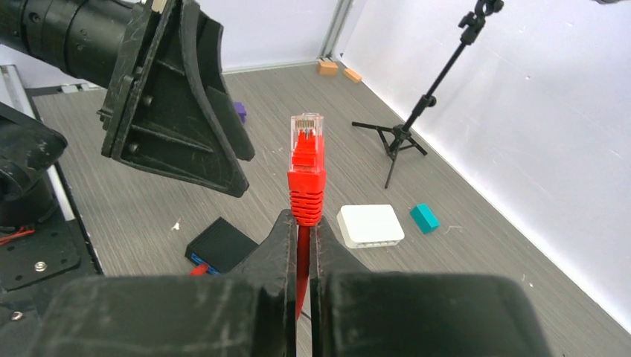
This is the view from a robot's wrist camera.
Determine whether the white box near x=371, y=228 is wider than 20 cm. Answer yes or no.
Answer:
no
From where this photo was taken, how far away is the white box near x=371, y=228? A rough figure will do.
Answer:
53 cm
